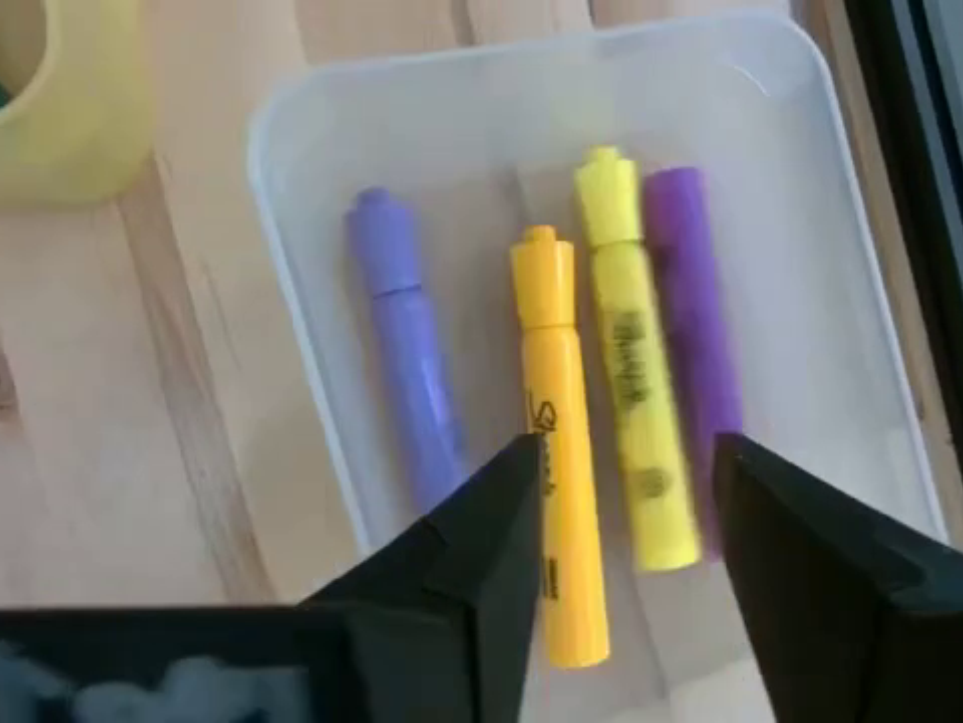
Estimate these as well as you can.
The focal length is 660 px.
Operator: Exchanging the darker purple marker at (681, 284) with the pale purple marker at (398, 342), does the pale purple marker at (398, 342) travel toward the image's left or right side? Return JSON.
Robot: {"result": "right"}
Operator: Which edge should a side-to-side scan start from, right or left, if the darker purple marker at (681, 284) is meant to come ahead of the pale purple marker at (398, 342)? Return JSON.
Robot: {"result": "right"}
